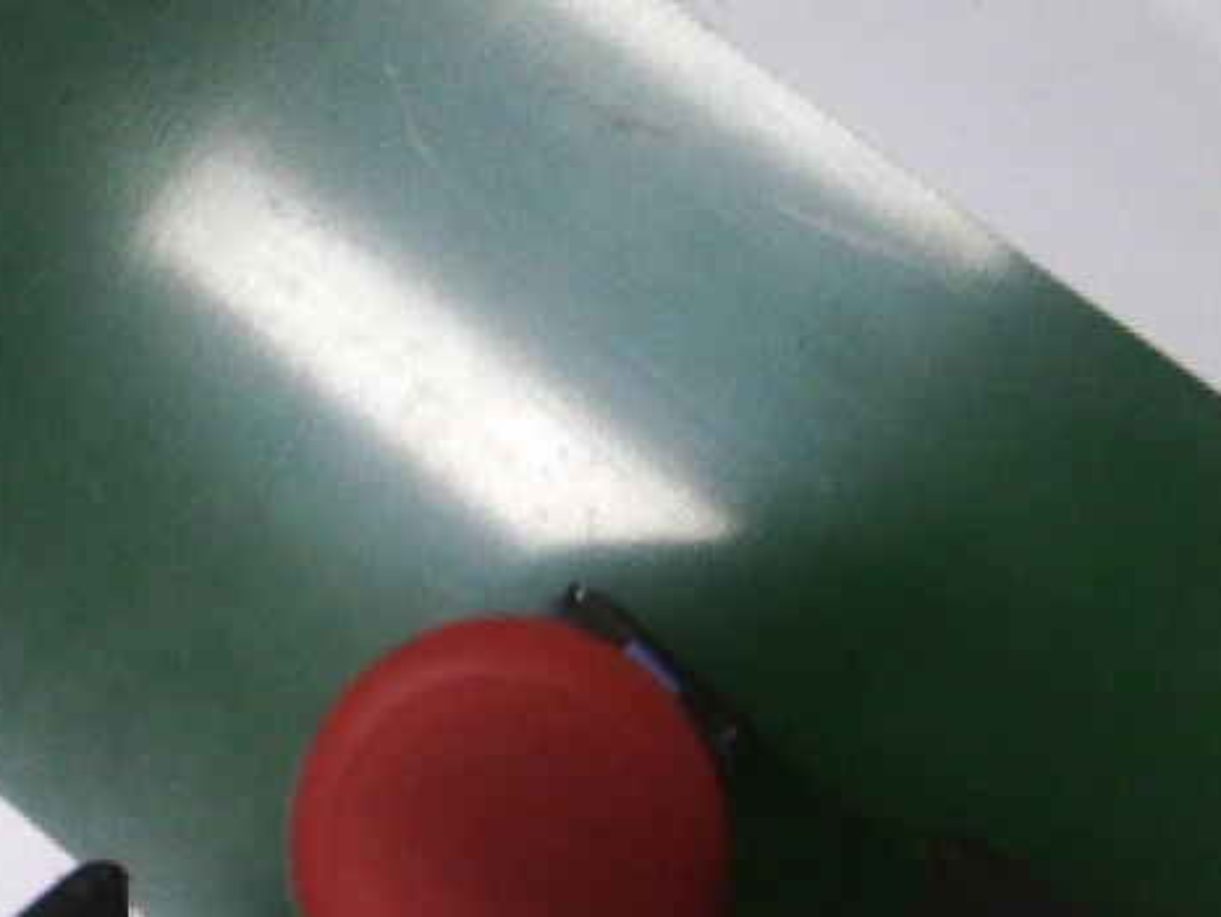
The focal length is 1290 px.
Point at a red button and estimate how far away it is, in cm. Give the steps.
Position in the image: (512, 852)
Endpoints: (292, 848), (727, 848)
Size in the image = 727 - 292 = 435 px
Physical size: about 4.3 cm
Depth = focal length * physical size / size in the image = 1290 * 4.3 / 435 = 12.8 cm
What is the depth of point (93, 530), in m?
0.190
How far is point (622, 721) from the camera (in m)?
0.125
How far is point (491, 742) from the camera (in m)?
0.125
